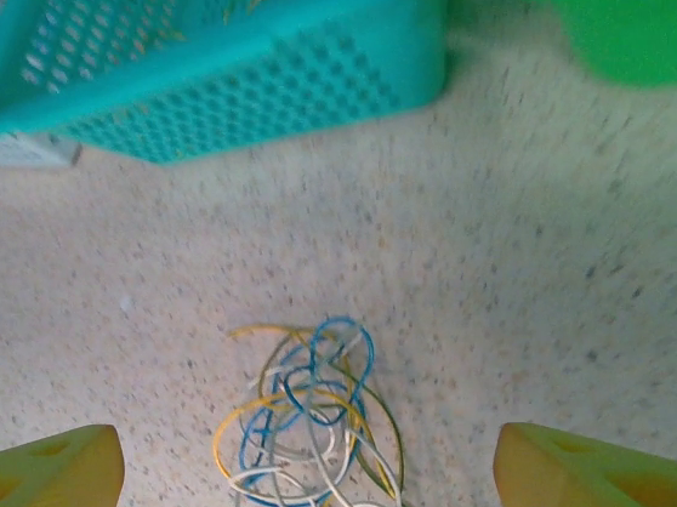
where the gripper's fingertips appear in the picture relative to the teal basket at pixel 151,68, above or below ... Below
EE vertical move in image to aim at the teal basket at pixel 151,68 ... Up
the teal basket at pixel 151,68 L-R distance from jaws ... 56 mm left
